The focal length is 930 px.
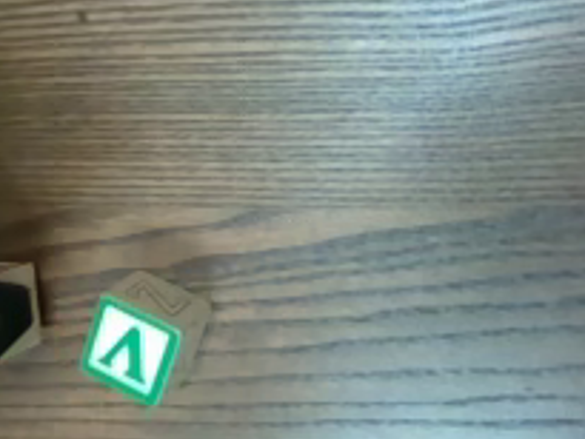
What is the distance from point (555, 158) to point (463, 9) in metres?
0.050

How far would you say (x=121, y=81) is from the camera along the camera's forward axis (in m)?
0.310

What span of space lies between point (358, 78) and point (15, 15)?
123 millimetres

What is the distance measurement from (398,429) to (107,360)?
0.097 m

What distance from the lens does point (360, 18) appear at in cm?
28.7

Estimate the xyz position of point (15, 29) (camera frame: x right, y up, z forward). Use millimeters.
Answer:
(-98, 67, 316)

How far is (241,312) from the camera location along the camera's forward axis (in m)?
0.319

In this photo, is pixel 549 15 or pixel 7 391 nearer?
pixel 549 15

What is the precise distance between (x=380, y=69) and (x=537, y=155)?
0.170 ft

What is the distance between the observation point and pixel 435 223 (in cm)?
29.6

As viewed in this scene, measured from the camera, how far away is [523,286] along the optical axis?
0.293 meters

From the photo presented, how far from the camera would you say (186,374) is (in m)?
0.330

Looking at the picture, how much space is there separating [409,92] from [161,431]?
15.0 cm

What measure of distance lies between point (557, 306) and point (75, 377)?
6.65 inches

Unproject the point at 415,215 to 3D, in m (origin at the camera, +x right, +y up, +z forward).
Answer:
(0.036, 0.002, 0.296)

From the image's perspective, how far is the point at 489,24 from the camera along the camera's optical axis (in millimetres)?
279

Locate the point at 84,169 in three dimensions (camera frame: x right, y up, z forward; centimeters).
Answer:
(-7.4, 1.8, 32.1)

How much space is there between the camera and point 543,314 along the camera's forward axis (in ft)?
0.964

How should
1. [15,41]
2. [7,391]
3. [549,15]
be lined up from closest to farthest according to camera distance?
[549,15]
[15,41]
[7,391]

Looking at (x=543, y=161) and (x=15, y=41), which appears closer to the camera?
(x=543, y=161)

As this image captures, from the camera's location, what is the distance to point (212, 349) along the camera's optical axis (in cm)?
32.6

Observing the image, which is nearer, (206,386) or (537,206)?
(537,206)

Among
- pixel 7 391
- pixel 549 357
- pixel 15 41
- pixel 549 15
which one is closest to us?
pixel 549 15
